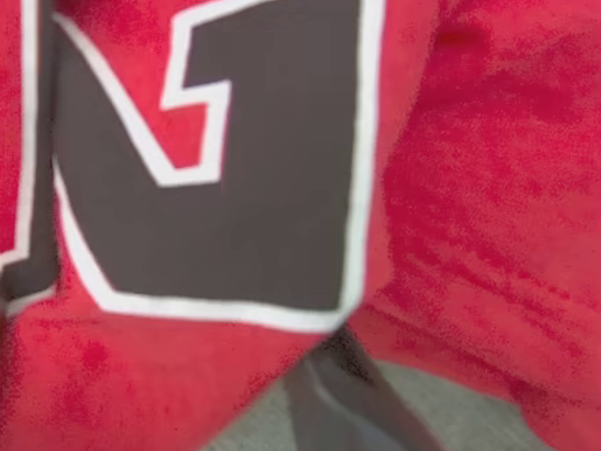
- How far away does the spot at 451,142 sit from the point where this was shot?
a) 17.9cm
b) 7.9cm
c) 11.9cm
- c)
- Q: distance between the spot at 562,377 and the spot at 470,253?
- 2.5cm
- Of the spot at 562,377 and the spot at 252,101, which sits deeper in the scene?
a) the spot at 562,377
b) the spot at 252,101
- a)
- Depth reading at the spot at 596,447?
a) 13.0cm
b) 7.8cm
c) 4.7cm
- a)
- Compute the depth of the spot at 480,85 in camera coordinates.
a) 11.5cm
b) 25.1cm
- a)
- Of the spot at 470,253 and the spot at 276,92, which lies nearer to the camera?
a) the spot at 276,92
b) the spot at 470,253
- a)
